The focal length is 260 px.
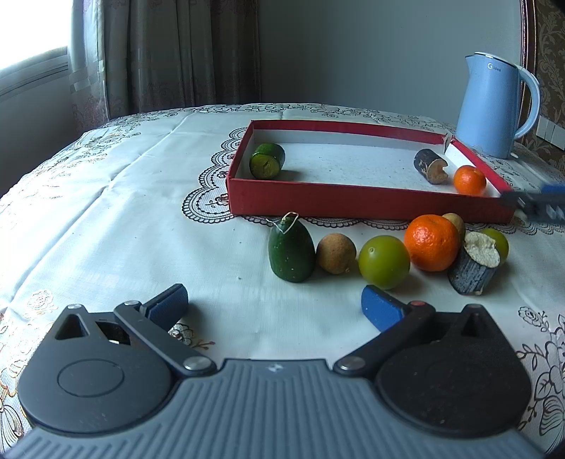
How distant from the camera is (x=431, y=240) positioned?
15.3cm

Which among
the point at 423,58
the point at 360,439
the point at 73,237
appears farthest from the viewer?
the point at 423,58

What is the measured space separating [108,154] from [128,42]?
503 mm

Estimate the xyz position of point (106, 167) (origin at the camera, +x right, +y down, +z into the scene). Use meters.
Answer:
(-0.243, -0.082, 0.317)

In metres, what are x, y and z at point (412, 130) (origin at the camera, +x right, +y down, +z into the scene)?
(0.206, -0.143, 0.344)

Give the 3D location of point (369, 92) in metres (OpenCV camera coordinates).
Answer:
(0.423, -0.600, 1.040)

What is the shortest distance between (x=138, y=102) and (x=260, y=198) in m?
0.700

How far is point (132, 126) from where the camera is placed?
47.7 centimetres

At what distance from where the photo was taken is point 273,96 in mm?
1238

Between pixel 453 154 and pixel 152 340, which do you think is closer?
pixel 152 340

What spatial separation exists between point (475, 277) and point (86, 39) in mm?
963

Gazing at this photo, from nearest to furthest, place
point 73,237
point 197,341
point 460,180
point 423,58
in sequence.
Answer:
point 197,341 < point 73,237 < point 460,180 < point 423,58

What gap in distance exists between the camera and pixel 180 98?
2.666 ft

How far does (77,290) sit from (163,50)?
33.05 inches

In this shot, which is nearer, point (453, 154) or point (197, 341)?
point (197, 341)

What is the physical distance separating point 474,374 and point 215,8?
51.98 inches

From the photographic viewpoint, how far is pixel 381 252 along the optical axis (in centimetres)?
14.6

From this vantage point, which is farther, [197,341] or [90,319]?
[197,341]

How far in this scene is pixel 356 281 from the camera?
163 mm

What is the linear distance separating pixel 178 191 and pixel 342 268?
18.2 centimetres

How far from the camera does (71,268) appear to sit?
16.2 cm

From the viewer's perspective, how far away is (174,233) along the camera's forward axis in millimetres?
202

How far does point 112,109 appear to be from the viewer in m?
0.608
